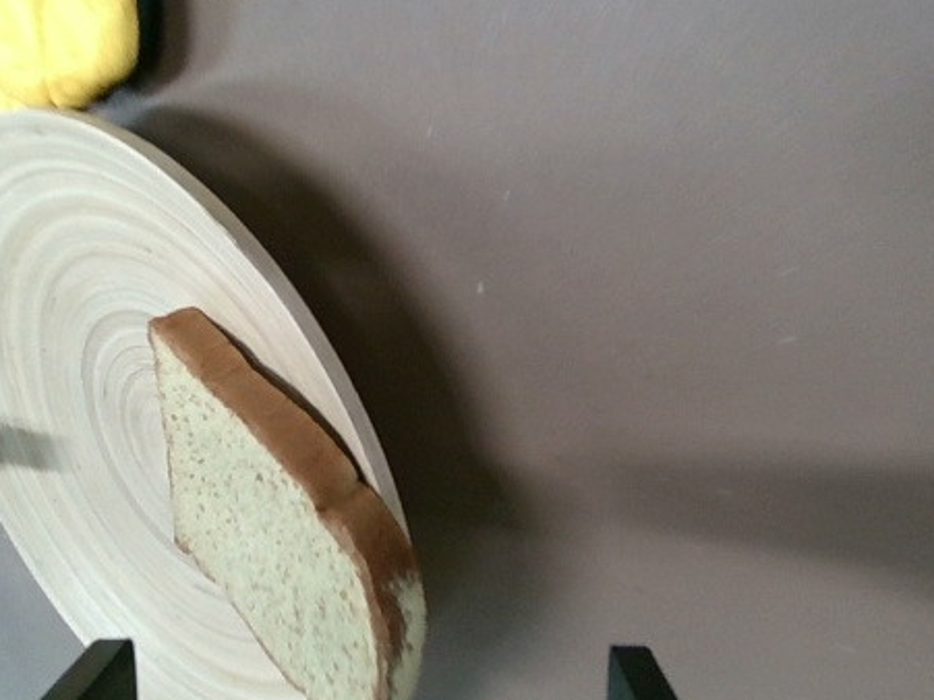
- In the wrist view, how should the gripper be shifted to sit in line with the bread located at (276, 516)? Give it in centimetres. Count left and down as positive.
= +3.6, -0.6
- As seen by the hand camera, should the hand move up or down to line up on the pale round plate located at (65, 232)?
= up
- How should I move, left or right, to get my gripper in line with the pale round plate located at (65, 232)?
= left
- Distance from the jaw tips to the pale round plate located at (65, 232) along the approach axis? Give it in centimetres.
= 15.9
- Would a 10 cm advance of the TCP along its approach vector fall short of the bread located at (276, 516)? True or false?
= false
